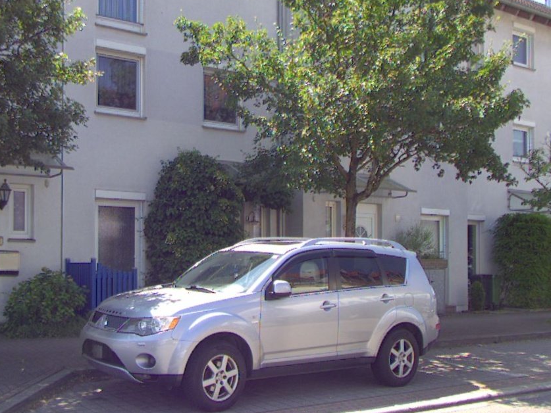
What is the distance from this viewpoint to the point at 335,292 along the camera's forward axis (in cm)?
740

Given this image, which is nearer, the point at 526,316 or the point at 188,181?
the point at 188,181

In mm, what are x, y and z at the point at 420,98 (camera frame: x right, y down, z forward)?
(1874, -1360, 9151)

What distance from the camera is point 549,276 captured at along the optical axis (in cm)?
2150

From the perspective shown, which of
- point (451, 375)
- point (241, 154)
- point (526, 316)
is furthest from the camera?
point (526, 316)

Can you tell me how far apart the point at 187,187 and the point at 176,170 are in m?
0.39

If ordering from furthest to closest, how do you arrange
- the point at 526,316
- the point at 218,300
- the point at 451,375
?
the point at 526,316 → the point at 451,375 → the point at 218,300

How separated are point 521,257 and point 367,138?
10.8 m

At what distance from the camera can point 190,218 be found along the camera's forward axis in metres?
11.7

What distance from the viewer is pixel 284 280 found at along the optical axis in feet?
22.3

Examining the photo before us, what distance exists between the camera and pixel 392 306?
7.89 meters

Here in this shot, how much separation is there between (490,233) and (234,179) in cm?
907

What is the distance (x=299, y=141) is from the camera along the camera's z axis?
9623mm

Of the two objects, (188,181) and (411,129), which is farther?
(188,181)

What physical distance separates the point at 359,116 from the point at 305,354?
3.83 meters

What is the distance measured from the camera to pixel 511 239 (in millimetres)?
18614

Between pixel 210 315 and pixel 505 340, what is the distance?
739cm

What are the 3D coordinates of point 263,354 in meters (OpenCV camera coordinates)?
(-0.13, 1.45, 6.58)

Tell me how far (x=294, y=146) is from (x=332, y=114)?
0.77 metres

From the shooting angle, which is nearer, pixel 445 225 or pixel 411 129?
pixel 411 129

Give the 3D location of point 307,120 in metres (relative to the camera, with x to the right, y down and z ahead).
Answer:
(0.43, -1.18, 9.60)

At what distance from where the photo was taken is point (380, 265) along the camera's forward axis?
318 inches

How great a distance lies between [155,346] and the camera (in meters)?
5.93
